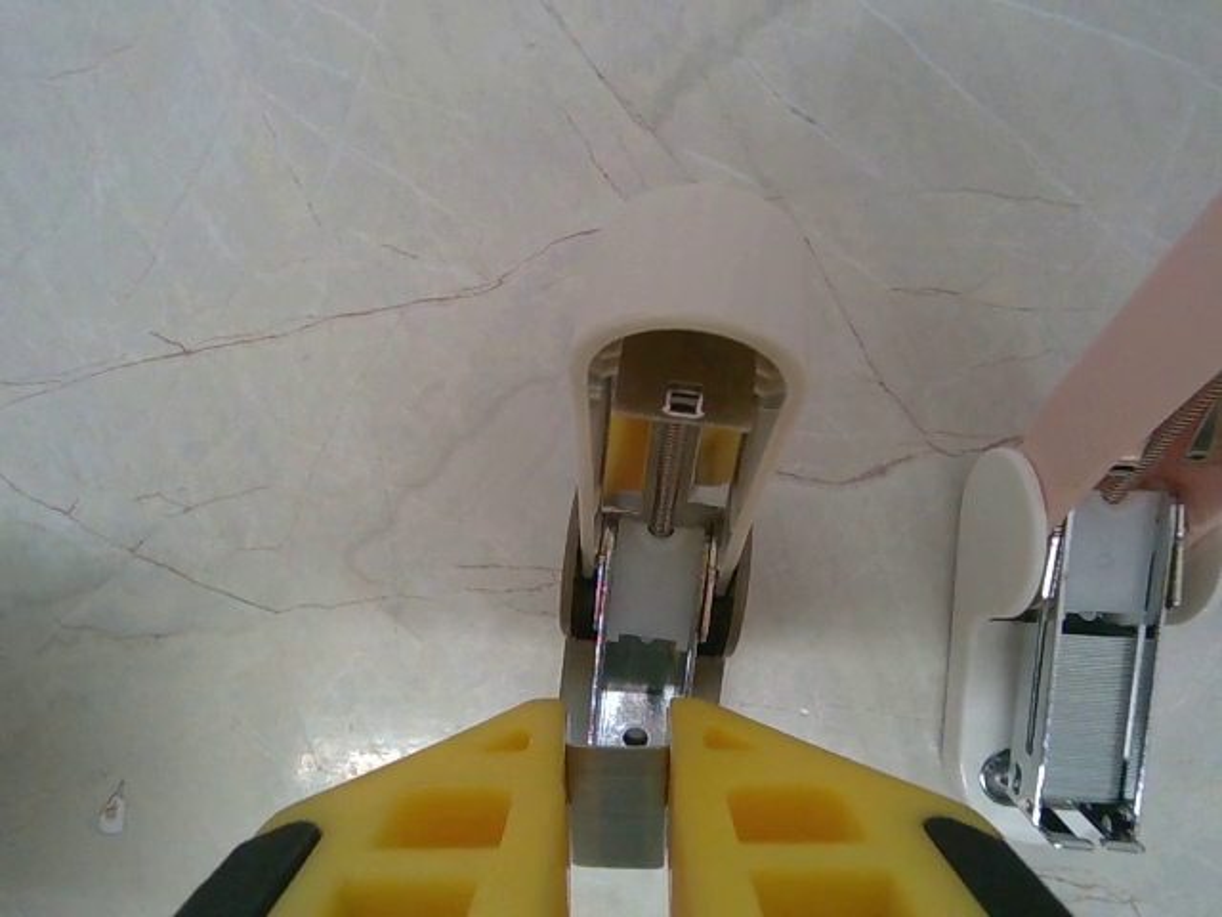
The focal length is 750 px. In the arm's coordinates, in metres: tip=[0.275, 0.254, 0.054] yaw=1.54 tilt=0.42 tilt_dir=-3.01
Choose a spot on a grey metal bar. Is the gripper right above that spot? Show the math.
Grey metal bar: pixel (617, 812)
Going straight down, the gripper lands at: (614, 744)
Error right in the image ~ 0.001 m
Error up in the image ~ -0.007 m
Image right, in the arm's axes = (cos(yaw), sin(yaw)) = (cos(1.54), sin(1.54)) = (0.031, 1.000)
Image up, in the arm's axes = (-sin(yaw), cos(yaw)) = (-1.000, 0.031)
Move = error right * image right + error up * image up = 0.001 * (0.031, 1.000) + (-0.007) * (-1.000, 0.031) = (0.007, 0.001) m
New position = tip + move = (0.275, 0.254) + (0.007, 0.001) = (0.282, 0.255) m
Distance to move = sqrt(0.007**2 + 0.001**2) = 0.007 m
Lined up (within 0.02 m)? 0.007 < 0.02, so yes
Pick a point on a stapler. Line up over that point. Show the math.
Stapler: pixel (688, 268)
Going straight down, the gripper lands at: (614, 744)
Error right in the image ~ 0.009 m
Error up in the image ~ 0.052 m
Image right, in the arm's axes = (cos(yaw), sin(yaw)) = (cos(1.54), sin(1.54)) = (0.031, 1.000)
Image up, in the arm's axes = (-sin(yaw), cos(yaw)) = (-1.000, 0.031)
Move = error right * image right + error up * image up = 0.009 * (0.031, 1.000) + 0.052 * (-1.000, 0.031) = (-0.052, 0.011) m
New position = tip + move = (0.275, 0.254) + (-0.052, 0.011) = (0.223, 0.265) m
Distance to move = sqrt((-0.052)**2 + 0.011**2) = 0.053 m
Lined up to begin with (within 0.02 m)? 0.053 >= 0.02, so no
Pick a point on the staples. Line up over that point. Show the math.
Staples: pixel (1098, 669)
Going straight down, the gripper lands at: (614, 744)
Error right in the image ~ 0.070 m
Error up in the image ~ 0.002 m
Image right, in the arm's axes = (cos(yaw), sin(yaw)) = (cos(1.54), sin(1.54)) = (0.031, 1.000)
Image up, in the arm's axes = (-sin(yaw), cos(yaw)) = (-1.000, 0.031)
Move = error right * image right + error up * image up = 0.070 * (0.031, 1.000) + 0.002 * (-1.000, 0.031) = (0.000, 0.070) m
New position = tip + move = (0.275, 0.254) + (0.000, 0.070) = (0.275, 0.324) m
Distance to move = sqrt(0.000**2 + 0.070**2) = 0.070 m
Lined up to begin with (within 0.02 m)? 0.070 >= 0.02, so no
